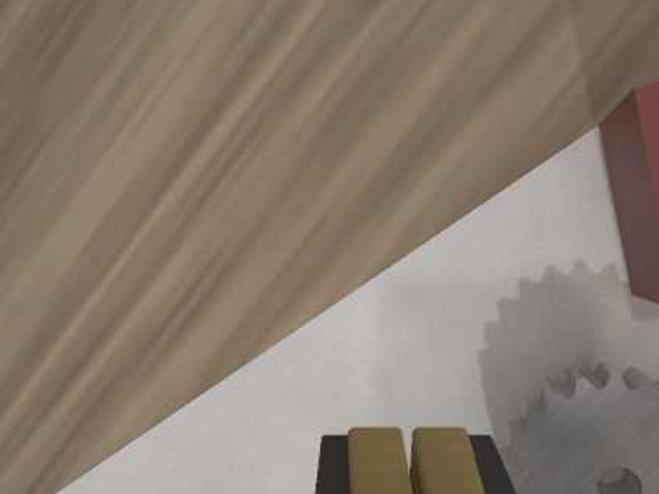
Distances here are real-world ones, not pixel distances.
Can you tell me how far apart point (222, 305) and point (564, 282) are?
0.237ft

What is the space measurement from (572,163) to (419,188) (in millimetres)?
30

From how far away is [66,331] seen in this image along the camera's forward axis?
0.168m

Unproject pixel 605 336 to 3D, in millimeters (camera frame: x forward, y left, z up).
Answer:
(144, -54, -18)

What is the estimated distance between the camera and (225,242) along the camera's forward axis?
16.0 cm

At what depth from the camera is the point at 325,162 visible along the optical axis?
0.156 m

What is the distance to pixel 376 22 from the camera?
0.154 m

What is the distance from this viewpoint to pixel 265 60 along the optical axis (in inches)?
6.24

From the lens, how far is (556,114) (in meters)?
0.146

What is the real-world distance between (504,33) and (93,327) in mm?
111

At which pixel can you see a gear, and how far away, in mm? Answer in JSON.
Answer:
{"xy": [625, 437], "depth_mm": 130}

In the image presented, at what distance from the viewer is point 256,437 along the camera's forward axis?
0.159m

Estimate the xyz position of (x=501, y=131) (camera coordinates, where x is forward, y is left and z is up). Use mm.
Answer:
(148, -35, 23)

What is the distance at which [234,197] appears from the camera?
6.30 inches

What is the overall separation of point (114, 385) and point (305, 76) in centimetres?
8.2
